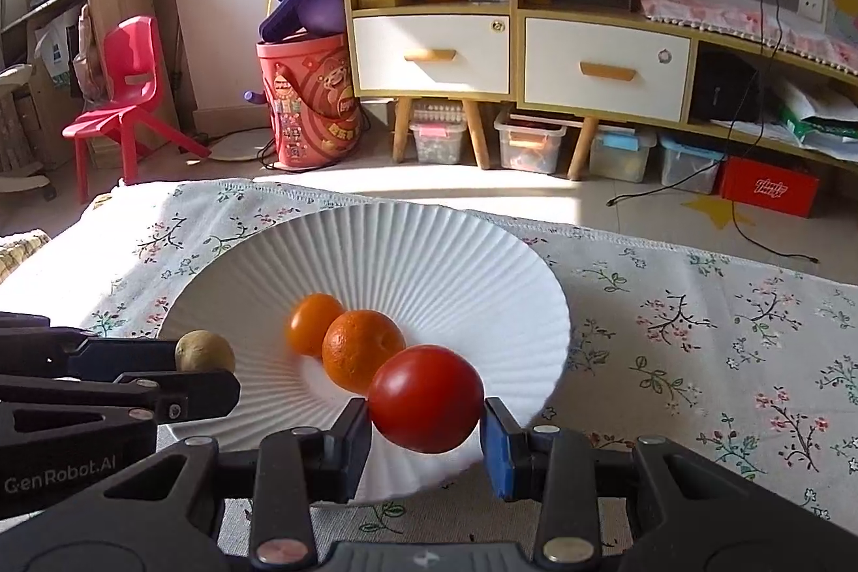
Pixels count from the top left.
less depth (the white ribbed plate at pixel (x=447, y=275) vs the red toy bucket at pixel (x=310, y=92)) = white ribbed plate
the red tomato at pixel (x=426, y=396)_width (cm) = 3
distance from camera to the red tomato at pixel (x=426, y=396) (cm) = 13
